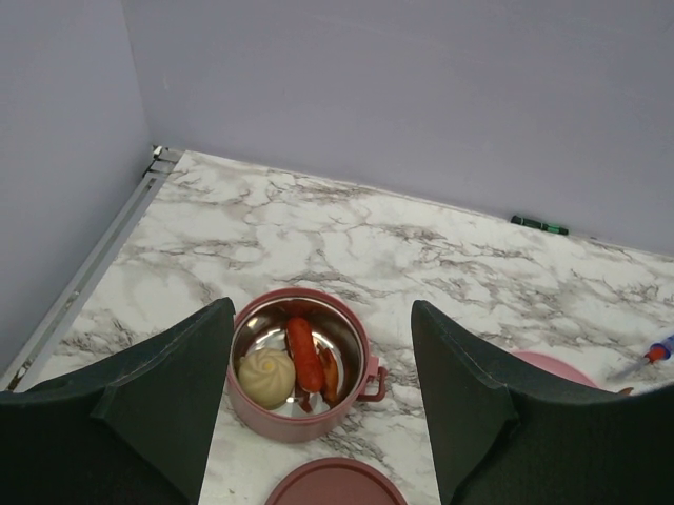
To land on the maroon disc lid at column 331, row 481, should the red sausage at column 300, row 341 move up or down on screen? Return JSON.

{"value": "down"}

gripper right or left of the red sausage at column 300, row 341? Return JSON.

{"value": "right"}

